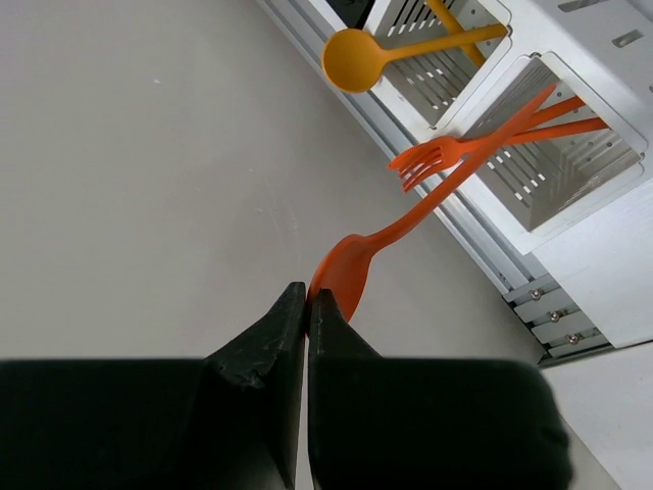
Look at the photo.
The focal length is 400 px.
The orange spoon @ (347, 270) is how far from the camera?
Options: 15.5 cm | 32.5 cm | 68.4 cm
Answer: 15.5 cm
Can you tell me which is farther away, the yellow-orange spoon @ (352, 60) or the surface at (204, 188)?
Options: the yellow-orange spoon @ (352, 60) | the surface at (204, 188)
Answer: the surface at (204, 188)
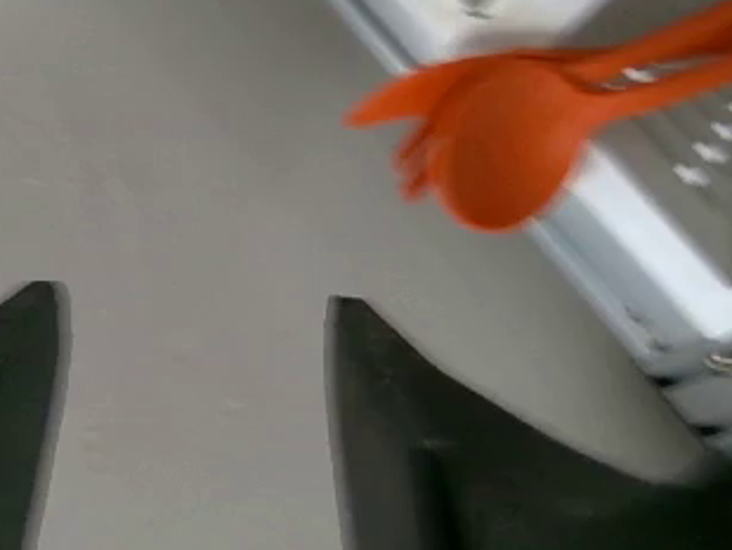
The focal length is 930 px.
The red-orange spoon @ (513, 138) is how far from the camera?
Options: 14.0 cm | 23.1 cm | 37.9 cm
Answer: 23.1 cm
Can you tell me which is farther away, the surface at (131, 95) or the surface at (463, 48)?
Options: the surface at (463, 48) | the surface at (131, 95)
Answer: the surface at (131, 95)
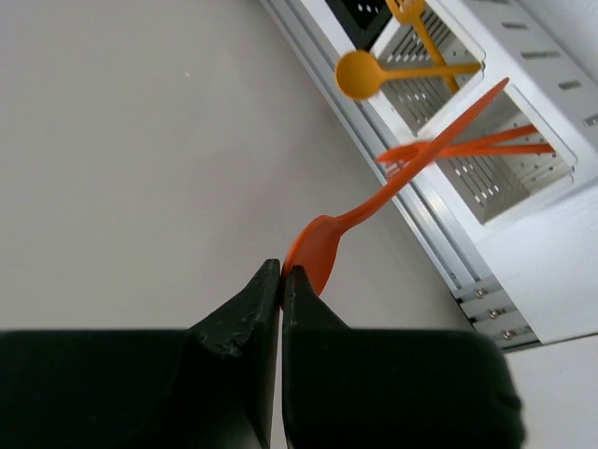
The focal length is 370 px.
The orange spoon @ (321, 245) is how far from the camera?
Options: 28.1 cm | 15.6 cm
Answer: 15.6 cm
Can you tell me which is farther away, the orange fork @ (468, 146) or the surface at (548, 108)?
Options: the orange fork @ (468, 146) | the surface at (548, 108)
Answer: the orange fork @ (468, 146)
